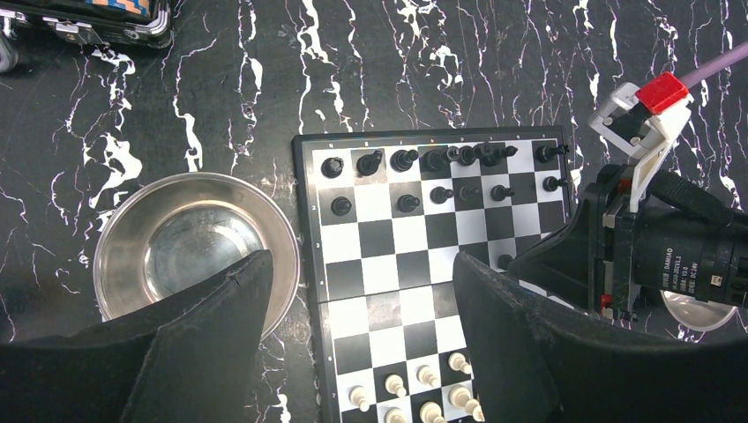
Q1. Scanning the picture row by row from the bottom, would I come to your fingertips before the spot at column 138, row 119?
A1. Yes.

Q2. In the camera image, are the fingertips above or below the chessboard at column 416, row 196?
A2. In the camera image, the fingertips are below the chessboard at column 416, row 196.

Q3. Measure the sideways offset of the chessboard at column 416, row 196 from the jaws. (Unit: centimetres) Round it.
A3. 5 cm to the right or so.

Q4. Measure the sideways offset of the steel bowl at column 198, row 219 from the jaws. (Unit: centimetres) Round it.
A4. 13 cm to the left or so.

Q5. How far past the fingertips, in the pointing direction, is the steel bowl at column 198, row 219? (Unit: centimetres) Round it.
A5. Around 11 cm to go.

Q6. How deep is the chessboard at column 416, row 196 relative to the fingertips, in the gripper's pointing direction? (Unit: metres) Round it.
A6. About 0.15 m.

